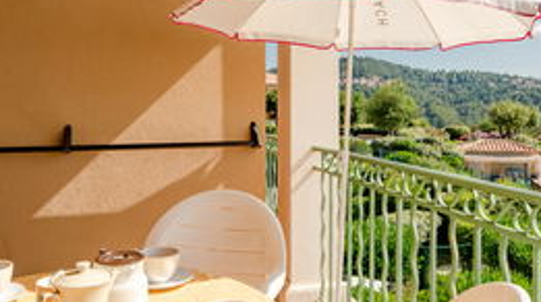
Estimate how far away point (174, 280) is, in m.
1.58
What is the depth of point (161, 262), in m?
1.56
